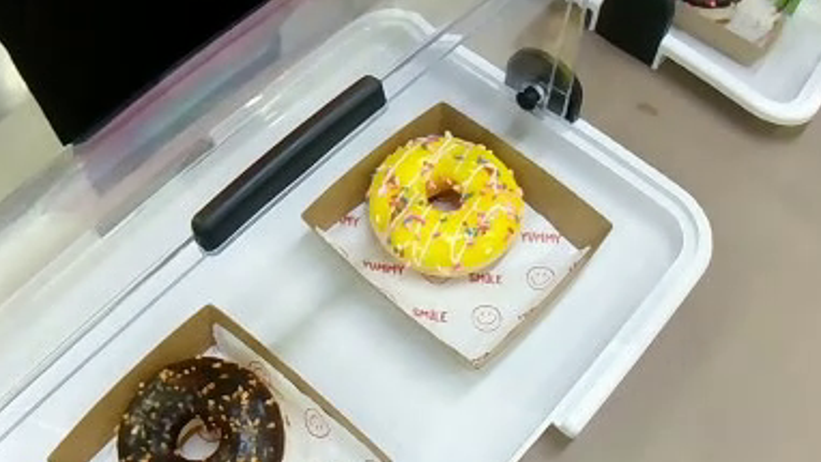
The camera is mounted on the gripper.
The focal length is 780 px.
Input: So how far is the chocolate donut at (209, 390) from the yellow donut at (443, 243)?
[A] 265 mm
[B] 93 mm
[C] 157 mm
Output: [C] 157 mm
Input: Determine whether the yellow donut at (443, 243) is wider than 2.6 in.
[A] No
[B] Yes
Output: [B] Yes
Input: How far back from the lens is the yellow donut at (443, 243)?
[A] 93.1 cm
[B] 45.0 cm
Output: [B] 45.0 cm
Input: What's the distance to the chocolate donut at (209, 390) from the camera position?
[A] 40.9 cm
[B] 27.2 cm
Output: [A] 40.9 cm
